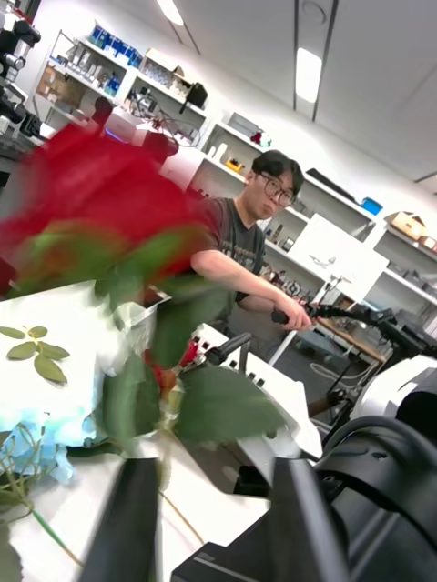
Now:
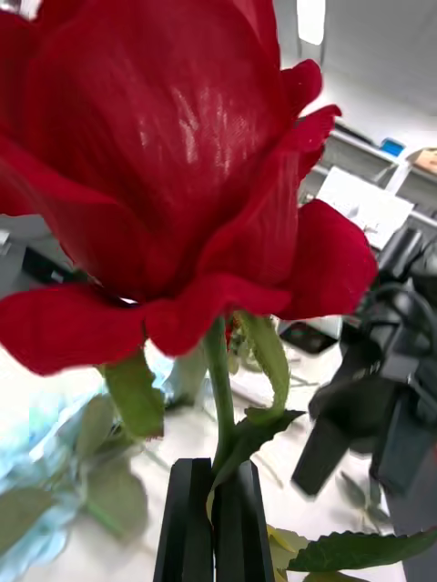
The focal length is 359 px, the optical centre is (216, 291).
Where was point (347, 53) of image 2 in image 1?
[338, 113]
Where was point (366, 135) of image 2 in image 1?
[348, 192]
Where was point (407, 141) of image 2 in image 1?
[386, 202]
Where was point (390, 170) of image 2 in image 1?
[368, 226]
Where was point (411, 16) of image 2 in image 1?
[397, 90]
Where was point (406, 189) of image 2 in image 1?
[383, 246]
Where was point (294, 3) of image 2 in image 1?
[293, 61]
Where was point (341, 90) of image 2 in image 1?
[330, 146]
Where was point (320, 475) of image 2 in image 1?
out of view
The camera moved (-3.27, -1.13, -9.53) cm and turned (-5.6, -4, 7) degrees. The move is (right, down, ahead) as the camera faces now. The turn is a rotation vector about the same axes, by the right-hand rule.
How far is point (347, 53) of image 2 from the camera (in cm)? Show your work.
In image 1: (338, 113)
Lens distortion: too large to triangulate
Depth ≈ 425.4 cm
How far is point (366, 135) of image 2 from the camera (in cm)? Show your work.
In image 1: (348, 192)
Lens distortion: small
Corrected for the turn = (348, 192) rotated by (5.6, 4, -7) degrees = (366, 132)
Shift in y = 132 - 135 = -3 px, too small to triangulate
Depth ≈ 498.6 cm
